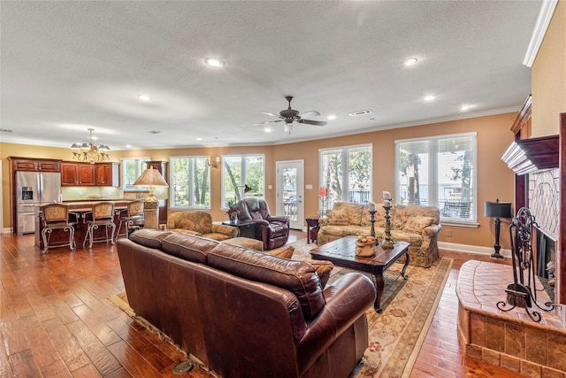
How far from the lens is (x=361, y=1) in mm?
1896

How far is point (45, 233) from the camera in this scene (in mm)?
5176

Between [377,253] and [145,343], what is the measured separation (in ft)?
8.49

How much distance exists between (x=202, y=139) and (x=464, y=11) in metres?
6.80

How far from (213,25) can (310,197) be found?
561 centimetres

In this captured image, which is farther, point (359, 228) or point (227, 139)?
point (227, 139)

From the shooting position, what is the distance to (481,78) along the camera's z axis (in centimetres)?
328

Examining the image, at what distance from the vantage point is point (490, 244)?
4770 millimetres

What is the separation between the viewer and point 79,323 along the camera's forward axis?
2432mm

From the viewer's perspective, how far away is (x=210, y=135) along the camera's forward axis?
7.07 metres

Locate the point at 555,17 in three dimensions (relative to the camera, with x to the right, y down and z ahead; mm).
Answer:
(2138, -1344, 1968)

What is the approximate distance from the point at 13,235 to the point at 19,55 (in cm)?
654

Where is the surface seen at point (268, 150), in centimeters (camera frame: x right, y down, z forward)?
(-47, -123, 810)

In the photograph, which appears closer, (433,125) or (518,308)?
(518,308)

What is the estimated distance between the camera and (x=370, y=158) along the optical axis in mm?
6230

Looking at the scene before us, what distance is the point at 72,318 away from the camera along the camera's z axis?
8.26 ft

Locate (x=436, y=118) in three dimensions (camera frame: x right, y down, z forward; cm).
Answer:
(318, -146, 520)

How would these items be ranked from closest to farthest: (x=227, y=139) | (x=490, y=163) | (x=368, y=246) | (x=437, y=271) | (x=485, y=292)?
(x=485, y=292)
(x=368, y=246)
(x=437, y=271)
(x=490, y=163)
(x=227, y=139)

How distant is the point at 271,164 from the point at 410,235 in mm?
4847

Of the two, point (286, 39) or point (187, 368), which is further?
point (286, 39)

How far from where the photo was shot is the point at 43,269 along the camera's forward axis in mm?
3943

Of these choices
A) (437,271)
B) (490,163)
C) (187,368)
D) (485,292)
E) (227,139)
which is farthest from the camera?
(227,139)

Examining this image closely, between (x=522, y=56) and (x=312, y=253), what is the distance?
3188 mm
